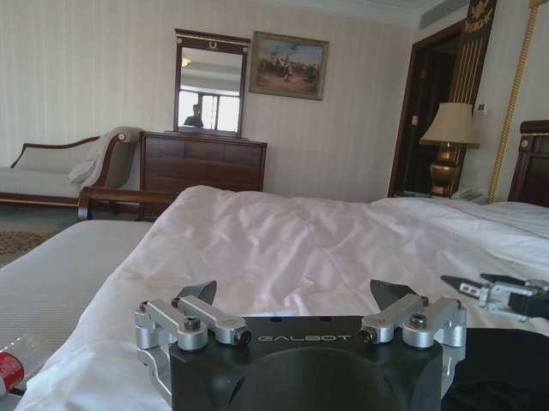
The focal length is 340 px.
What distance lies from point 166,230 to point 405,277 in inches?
24.28

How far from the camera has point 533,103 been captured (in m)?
2.199

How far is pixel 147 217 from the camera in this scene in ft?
10.331

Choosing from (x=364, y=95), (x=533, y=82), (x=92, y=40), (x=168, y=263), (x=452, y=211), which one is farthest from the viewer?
(x=364, y=95)

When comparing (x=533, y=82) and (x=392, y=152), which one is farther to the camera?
(x=392, y=152)

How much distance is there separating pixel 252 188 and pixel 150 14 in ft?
6.414

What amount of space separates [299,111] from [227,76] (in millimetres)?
840

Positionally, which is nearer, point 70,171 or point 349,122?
point 70,171

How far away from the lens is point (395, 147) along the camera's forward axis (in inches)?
152.99

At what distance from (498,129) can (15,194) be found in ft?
12.505

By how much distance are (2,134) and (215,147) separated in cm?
210.9

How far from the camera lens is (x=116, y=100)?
11.017ft

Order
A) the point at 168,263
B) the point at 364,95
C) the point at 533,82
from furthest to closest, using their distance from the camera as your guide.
the point at 364,95
the point at 533,82
the point at 168,263

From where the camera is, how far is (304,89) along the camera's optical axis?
11.910ft

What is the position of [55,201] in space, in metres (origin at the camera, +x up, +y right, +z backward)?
(0.071, -1.824, -2.771)

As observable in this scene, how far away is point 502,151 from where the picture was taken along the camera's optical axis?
2.408m

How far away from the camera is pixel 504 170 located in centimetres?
237.2

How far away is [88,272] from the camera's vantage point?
104.6 centimetres

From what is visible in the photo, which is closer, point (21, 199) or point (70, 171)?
point (21, 199)

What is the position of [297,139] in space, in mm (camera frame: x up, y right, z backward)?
(786, 231, -3740)

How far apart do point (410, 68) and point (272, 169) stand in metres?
1.871

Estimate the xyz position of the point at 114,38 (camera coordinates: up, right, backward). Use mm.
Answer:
(1665, -1562, -3237)

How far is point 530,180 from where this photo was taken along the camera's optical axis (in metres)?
2.142
